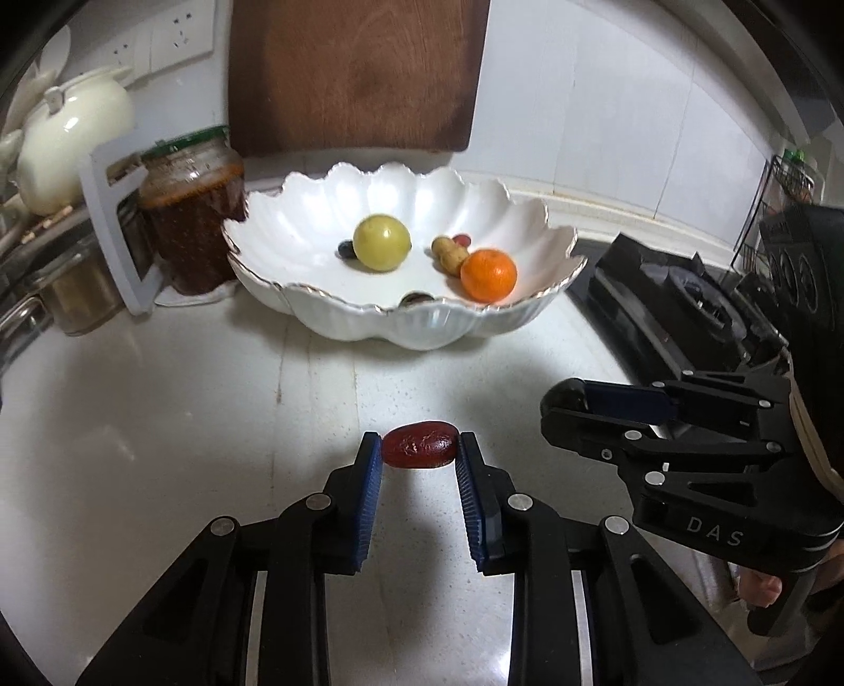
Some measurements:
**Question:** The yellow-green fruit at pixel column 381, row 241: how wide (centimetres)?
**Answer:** I'd say 5 centimetres.

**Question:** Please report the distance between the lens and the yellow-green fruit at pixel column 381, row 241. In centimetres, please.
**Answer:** The yellow-green fruit at pixel column 381, row 241 sits about 25 centimetres away.

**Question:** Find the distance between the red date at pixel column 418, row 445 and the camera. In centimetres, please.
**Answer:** The red date at pixel column 418, row 445 sits about 12 centimetres away.

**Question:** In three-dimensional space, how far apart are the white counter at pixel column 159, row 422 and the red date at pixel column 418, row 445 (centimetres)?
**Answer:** Around 18 centimetres.

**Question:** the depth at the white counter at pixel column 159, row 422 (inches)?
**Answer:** 6 inches, roughly.

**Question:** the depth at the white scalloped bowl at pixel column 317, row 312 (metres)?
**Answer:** Its depth is about 0.16 metres.

